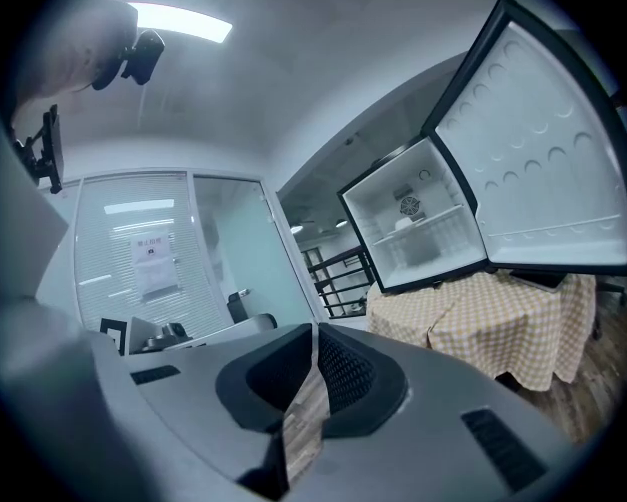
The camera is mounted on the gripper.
Query: how far away is the surface at 248,171 from the camera in this shot
In meters, please.
Result: 1.8 m
Query: How do the surface at 428,277 and the surface at 325,199 compare, which is closer to the camera?
Result: the surface at 428,277
Query: Say how far the surface at 176,244 is from the surface at 267,286. In meters, please.
Result: 1.0 m
Query: Quick one: the surface at 357,139 nearer the lens than the surface at 176,244? Reply YES or NO.
Result: NO
